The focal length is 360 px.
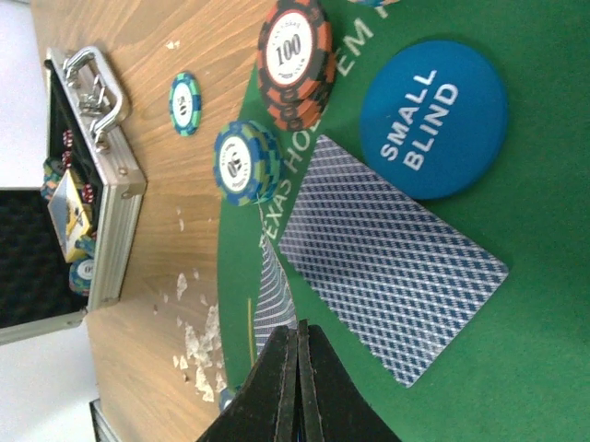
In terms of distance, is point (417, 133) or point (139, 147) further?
point (139, 147)

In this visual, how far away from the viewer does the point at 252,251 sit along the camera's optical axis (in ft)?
0.661

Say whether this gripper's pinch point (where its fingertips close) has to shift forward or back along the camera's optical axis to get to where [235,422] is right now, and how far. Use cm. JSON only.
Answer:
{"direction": "back", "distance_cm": 4.2}

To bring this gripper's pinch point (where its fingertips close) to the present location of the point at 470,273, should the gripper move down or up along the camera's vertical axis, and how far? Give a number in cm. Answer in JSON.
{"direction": "up", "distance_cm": 1.7}

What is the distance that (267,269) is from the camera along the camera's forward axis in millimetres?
190

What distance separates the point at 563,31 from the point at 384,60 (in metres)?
0.052

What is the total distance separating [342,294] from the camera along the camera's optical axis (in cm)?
14.9

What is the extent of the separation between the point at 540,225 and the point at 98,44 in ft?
1.332

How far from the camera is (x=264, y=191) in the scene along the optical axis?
0.547 feet

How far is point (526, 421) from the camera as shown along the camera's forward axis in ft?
0.351

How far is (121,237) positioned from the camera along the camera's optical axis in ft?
1.121

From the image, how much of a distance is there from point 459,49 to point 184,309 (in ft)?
0.849

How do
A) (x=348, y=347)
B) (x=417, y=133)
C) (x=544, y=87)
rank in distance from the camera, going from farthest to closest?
(x=348, y=347), (x=417, y=133), (x=544, y=87)

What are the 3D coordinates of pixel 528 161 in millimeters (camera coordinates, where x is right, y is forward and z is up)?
(63, 97, 17)

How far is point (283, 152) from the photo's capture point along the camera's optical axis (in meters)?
0.170

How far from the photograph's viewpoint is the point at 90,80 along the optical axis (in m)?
0.347

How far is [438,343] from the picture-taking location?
0.122 metres

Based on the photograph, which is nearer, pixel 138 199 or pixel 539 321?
pixel 539 321

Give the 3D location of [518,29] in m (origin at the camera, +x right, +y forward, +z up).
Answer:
(0.059, 0.094, 0.051)

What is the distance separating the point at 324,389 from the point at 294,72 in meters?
0.116

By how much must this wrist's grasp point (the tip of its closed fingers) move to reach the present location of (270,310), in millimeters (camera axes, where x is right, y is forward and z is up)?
(-14, 95, -14)

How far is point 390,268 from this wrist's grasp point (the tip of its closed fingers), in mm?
52

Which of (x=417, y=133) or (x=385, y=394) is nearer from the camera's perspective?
(x=417, y=133)

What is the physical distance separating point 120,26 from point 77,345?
568mm

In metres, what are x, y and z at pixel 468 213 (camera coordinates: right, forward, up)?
(0.053, 0.111, 0.003)

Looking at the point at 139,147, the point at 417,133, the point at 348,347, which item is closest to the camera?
the point at 417,133

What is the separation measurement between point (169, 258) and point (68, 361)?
19.57 inches
